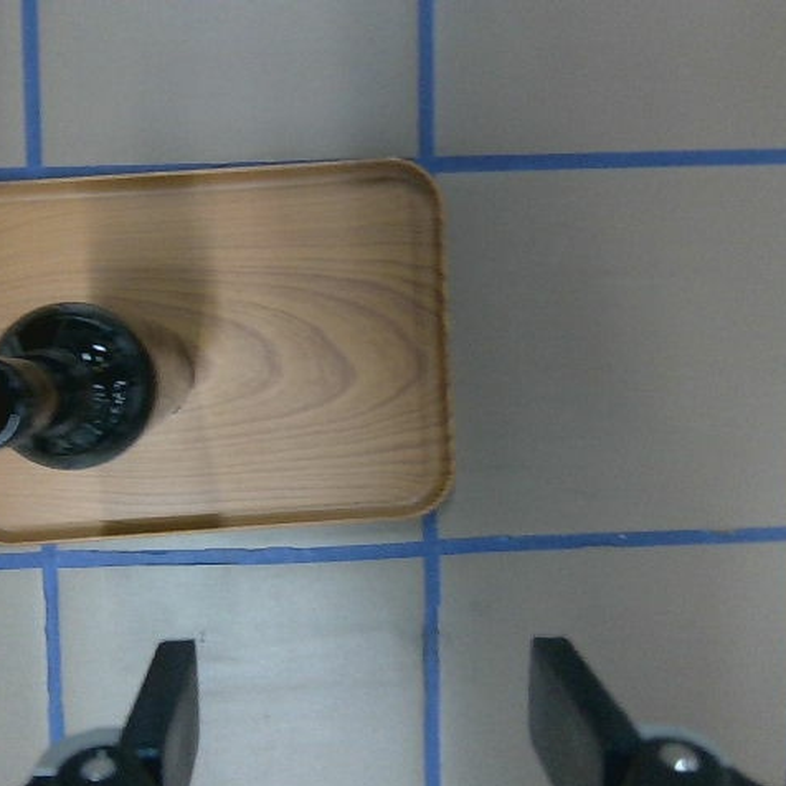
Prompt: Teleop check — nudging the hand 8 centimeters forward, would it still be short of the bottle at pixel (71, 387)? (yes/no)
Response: yes

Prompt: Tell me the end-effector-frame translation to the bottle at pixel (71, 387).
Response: 9.8 centimeters left, then 4.9 centimeters up, then 12.8 centimeters forward

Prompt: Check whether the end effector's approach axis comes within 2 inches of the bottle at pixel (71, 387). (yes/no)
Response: no

